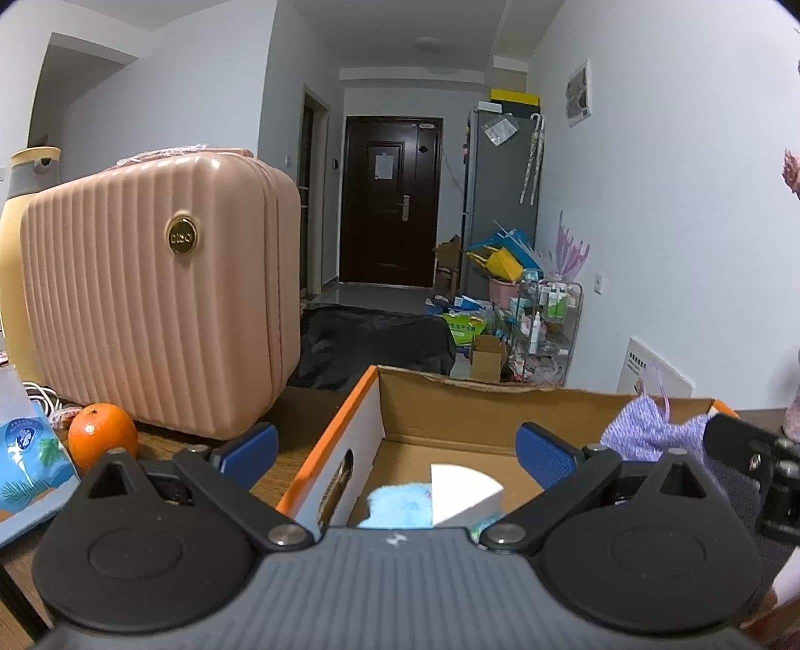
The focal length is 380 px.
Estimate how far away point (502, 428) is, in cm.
29.7
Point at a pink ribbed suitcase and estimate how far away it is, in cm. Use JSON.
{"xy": [162, 265], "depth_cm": 22.7}
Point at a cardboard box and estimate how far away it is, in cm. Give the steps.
Location: (487, 357)
Opposite edges: (470, 356), (504, 361)
Apparent size = √((504 − 470)² + (361 − 356)²) = 34 px
Real size ≈ 18.0 cm
Distance = focal length × real size / apparent size = 380 × 18.0 / 34 = 201.2 cm
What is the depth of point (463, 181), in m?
4.162
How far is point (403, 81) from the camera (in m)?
3.711
